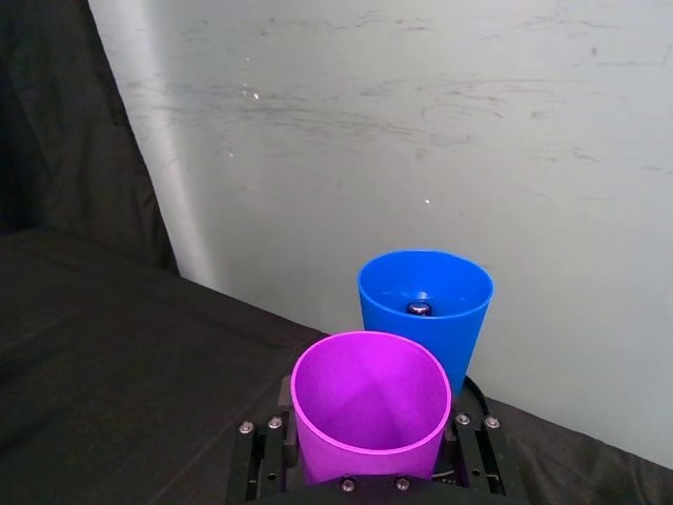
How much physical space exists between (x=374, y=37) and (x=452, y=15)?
0.108 m

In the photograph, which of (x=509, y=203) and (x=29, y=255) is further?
(x=29, y=255)

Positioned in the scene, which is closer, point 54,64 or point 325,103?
point 325,103

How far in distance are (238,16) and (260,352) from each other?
0.548m

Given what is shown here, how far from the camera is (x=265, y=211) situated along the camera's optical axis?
0.828m

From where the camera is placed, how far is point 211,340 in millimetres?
432

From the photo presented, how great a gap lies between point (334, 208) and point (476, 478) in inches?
24.72

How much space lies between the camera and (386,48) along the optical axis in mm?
561

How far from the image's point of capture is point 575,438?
1.031ft

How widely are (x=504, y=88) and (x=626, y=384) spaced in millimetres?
458

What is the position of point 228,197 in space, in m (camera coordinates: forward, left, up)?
(0.866, 0.224, 0.117)

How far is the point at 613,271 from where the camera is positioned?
53.5 cm

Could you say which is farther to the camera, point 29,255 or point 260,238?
point 260,238

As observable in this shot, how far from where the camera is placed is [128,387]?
37.9 centimetres

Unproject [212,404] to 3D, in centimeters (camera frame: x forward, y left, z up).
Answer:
(35.9, 10.7, -13.2)

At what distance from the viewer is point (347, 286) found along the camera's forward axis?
803 mm

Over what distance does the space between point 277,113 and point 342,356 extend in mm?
625

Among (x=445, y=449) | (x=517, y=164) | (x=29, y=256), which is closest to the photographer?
(x=445, y=449)

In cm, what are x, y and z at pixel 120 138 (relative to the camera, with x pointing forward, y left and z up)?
(79.3, 41.6, 22.1)

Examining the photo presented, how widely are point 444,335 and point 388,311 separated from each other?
0.082 feet

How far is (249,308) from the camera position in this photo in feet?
1.562

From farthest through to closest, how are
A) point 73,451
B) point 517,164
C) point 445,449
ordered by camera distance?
1. point 517,164
2. point 73,451
3. point 445,449

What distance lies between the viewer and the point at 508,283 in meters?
0.621
